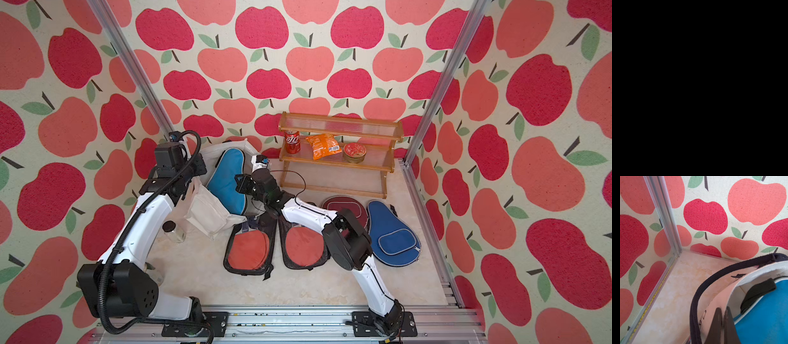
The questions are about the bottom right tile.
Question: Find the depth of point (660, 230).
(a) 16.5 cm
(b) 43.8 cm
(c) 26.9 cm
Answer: b

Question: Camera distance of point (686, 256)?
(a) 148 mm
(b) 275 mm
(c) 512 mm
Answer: c

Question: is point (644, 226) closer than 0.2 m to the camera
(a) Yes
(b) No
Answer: b

